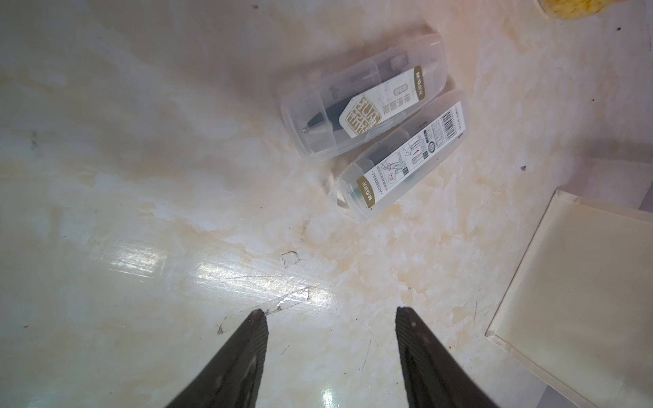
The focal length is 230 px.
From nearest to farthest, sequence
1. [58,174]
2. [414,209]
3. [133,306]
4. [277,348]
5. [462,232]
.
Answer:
[58,174], [133,306], [277,348], [414,209], [462,232]

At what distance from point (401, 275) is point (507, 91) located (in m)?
0.208

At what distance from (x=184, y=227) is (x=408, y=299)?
22.0 centimetres

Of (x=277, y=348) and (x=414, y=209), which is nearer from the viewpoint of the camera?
(x=277, y=348)

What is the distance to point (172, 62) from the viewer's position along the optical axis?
4.54 inches

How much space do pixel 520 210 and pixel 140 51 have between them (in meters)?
0.408

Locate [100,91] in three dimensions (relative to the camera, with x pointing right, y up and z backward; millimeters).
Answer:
(-107, 46, -107)

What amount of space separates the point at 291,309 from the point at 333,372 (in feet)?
0.301

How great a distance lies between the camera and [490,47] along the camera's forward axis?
210 mm

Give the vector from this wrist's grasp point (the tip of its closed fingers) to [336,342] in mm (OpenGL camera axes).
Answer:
(7, -77, -117)

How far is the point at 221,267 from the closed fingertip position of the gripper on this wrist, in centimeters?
9.0

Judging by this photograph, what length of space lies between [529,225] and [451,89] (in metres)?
0.253

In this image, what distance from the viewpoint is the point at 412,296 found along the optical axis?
0.245m

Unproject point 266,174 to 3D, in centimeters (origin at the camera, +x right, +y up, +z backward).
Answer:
(-4.1, 1.3, -14.9)

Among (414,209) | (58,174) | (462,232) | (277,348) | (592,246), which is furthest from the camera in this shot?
(592,246)

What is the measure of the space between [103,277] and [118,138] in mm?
72

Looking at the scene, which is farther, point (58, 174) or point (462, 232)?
point (462, 232)

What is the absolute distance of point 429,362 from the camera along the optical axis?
0.072 m

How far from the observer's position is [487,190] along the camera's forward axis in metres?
0.261

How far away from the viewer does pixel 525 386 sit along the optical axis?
49.7 centimetres

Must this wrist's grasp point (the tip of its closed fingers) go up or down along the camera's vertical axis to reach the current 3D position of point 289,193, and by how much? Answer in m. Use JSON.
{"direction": "up", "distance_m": 0.052}

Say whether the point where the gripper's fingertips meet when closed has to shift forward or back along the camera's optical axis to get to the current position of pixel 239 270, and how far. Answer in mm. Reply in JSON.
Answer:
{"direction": "forward", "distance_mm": 61}

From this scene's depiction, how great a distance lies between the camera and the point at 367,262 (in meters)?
0.205

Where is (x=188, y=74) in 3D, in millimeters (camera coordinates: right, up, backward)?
(-73, 59, -119)

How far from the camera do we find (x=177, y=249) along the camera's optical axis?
0.448ft

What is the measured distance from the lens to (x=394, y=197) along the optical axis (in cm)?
17.7

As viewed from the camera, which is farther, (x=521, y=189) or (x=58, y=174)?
(x=521, y=189)
